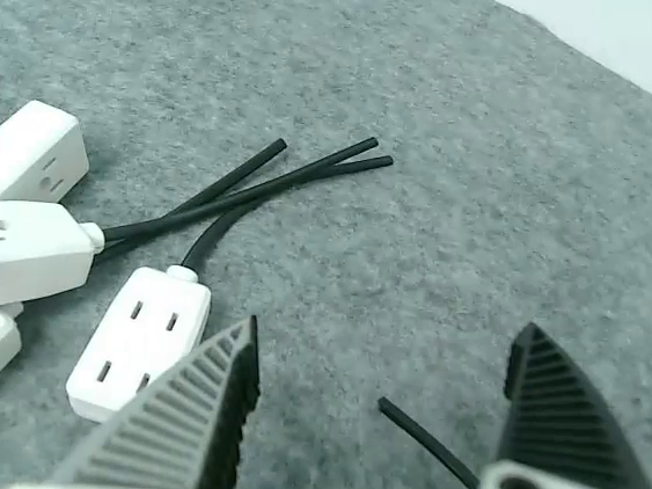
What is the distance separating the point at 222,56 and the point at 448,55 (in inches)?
4.73

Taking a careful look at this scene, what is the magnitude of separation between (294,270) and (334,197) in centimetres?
3.8

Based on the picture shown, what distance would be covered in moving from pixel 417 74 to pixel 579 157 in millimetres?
89

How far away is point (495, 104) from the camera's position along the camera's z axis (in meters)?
0.27

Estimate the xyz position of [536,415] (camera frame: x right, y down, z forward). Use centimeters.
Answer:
(3.7, 3.0, 9.4)

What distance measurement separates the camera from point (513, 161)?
247 mm

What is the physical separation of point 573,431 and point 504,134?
0.627ft

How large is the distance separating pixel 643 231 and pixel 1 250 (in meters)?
0.26

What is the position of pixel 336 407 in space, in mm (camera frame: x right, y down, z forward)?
(3, 52, 166)

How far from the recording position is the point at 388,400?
0.17 meters

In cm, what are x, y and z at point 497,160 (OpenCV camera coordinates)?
(7.9, -3.9, 24.4)

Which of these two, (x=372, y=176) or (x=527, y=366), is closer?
(x=527, y=366)

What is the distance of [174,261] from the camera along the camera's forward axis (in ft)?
0.57

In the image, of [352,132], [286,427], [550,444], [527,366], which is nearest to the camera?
[550,444]

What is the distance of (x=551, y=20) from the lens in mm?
315

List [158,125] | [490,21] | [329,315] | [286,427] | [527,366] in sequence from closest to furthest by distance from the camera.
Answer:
[527,366] < [286,427] < [329,315] < [158,125] < [490,21]

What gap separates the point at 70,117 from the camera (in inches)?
6.48

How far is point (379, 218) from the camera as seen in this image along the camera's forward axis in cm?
20.8

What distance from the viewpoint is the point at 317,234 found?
0.645 feet

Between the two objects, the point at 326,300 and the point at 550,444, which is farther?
the point at 326,300

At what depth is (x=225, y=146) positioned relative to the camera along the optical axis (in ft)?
0.68

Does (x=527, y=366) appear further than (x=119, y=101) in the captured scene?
No

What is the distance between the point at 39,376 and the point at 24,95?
0.355 ft
